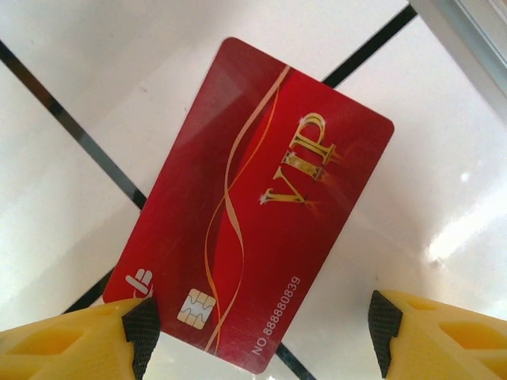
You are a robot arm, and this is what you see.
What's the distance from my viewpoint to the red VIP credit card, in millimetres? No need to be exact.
89

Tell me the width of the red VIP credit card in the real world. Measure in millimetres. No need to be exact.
54

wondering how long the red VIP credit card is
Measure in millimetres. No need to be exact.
85

